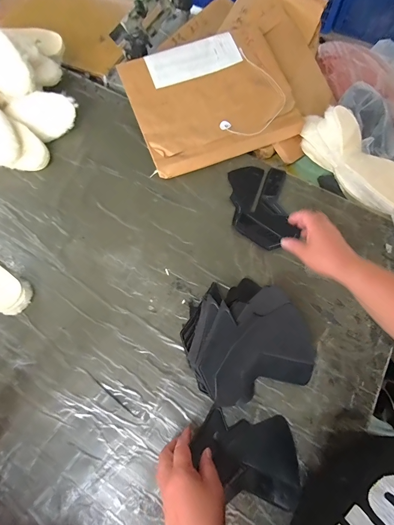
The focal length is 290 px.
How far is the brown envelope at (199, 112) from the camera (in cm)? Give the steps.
Endpoints: (138, 125), (284, 76)
True span ≈ 34.1 cm
Span in the image = √((284 - 138)² + (125 - 76)²) = 154 px
Depth = focal length × true span / span in the image = 290 × 34.1 / 154 = 64.2 cm
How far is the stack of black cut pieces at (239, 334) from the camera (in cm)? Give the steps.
Endpoints: (182, 342), (313, 342)
True span ≈ 22.0 cm
Span in the image = 313 - 182 = 131 px
Depth = focal length × true span / span in the image = 290 × 22.0 / 131 = 48.7 cm
